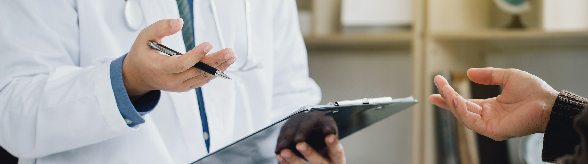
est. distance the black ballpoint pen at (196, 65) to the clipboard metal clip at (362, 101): 243 millimeters
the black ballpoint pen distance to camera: 491 millimeters
